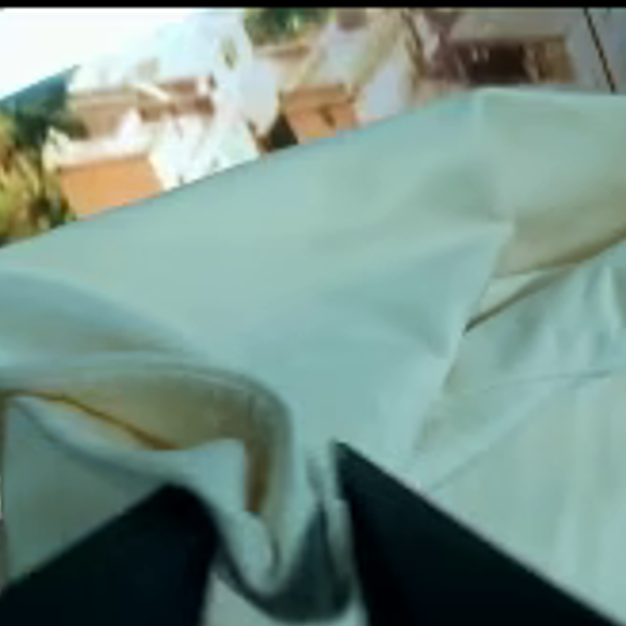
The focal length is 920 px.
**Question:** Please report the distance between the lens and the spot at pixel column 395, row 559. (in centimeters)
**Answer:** 14.3 cm

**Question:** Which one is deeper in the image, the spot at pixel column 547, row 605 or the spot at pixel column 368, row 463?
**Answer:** the spot at pixel column 368, row 463

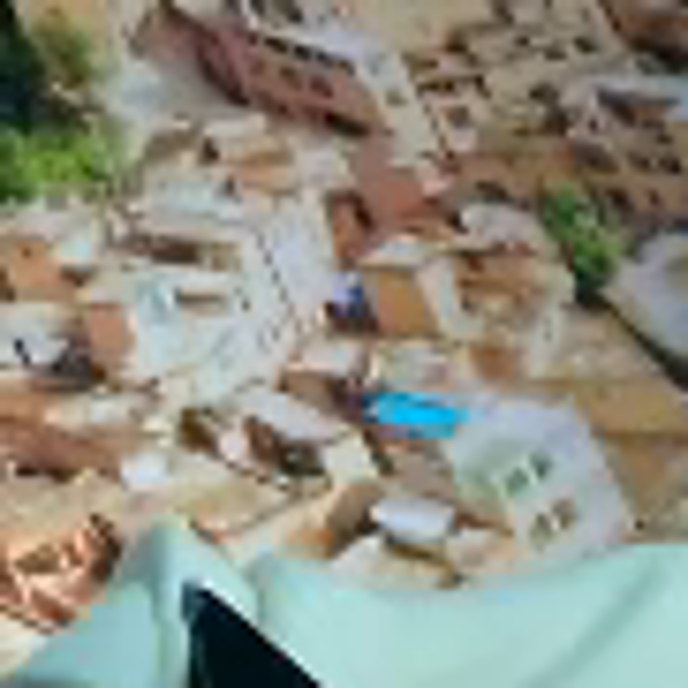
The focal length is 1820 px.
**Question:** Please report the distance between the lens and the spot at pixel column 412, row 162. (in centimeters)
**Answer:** 80.6 cm

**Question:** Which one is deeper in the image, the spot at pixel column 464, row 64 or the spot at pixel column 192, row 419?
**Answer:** the spot at pixel column 464, row 64

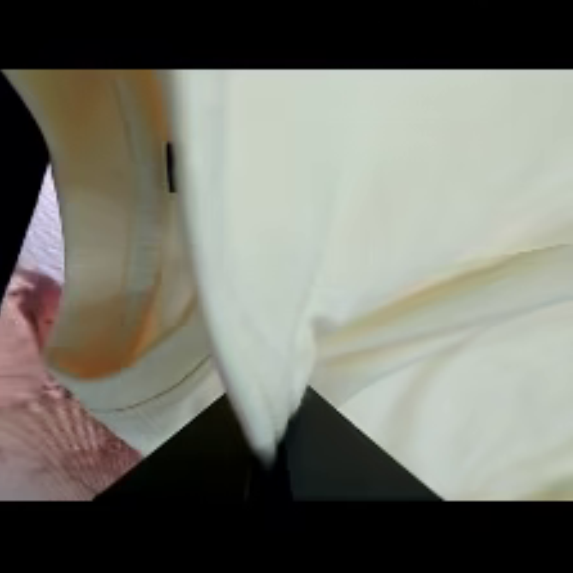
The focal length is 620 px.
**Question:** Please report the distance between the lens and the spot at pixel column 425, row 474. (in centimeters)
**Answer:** 29.9 cm

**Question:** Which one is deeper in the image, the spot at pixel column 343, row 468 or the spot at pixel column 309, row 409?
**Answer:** the spot at pixel column 309, row 409

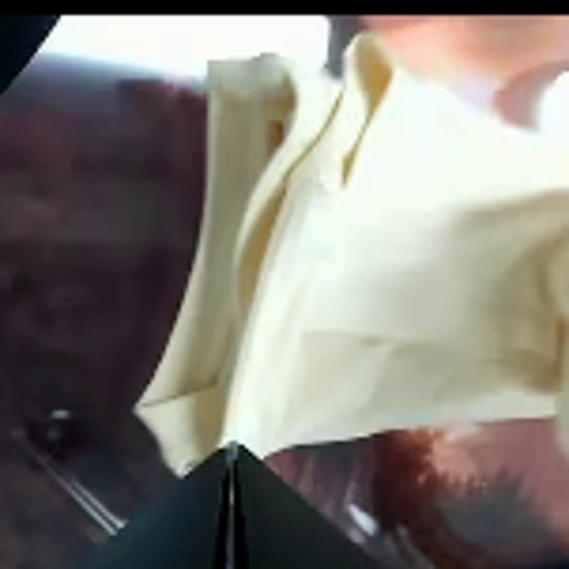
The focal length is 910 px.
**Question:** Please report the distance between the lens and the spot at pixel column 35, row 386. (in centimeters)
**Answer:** 38.3 cm

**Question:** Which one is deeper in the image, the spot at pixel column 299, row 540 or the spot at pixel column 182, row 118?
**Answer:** the spot at pixel column 182, row 118

